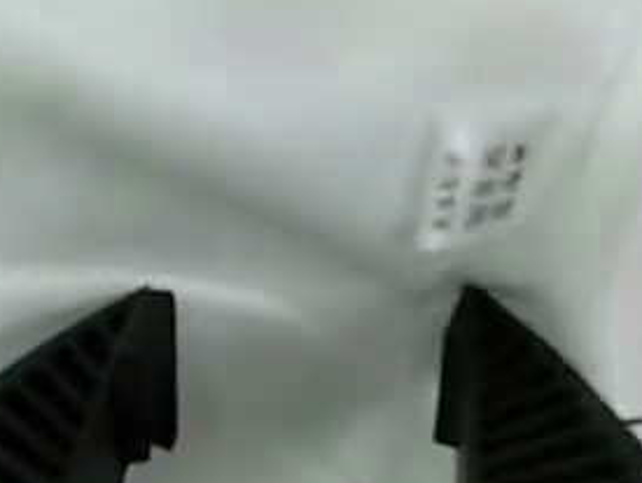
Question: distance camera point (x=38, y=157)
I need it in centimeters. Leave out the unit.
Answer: 14.0

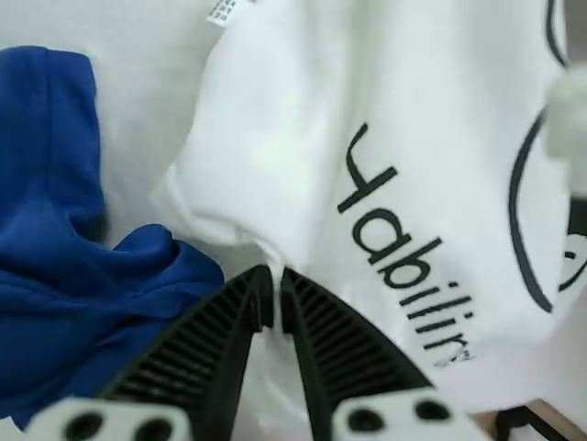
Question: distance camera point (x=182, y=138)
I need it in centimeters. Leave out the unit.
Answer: 19.0

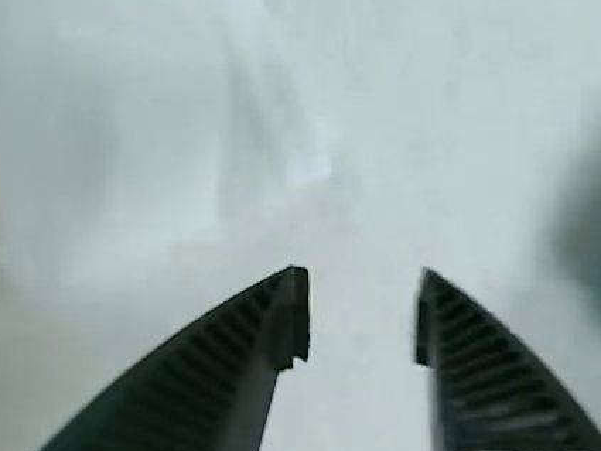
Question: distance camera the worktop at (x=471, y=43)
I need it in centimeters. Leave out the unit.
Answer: 19.7

